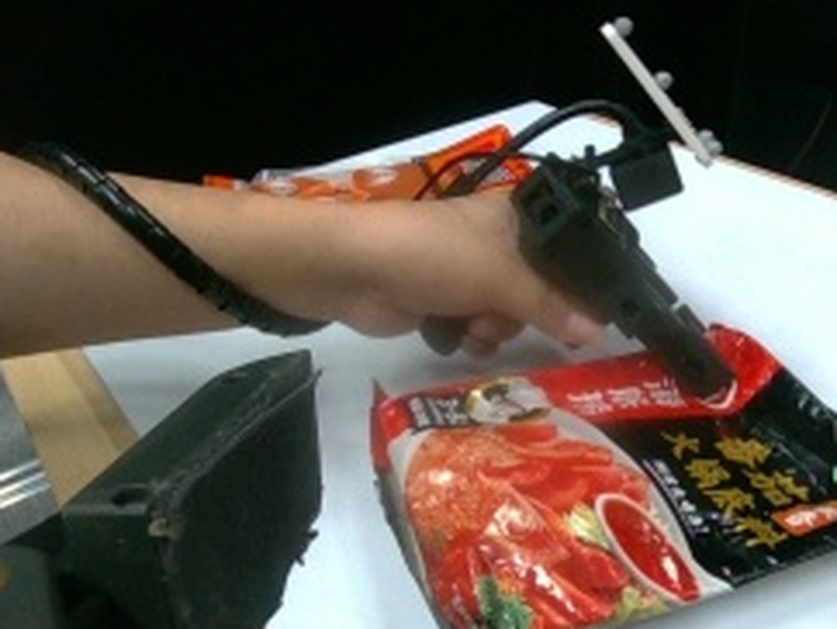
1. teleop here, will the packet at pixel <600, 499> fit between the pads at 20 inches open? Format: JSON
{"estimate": true}
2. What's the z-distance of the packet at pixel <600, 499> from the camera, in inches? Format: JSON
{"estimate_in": 11.2}
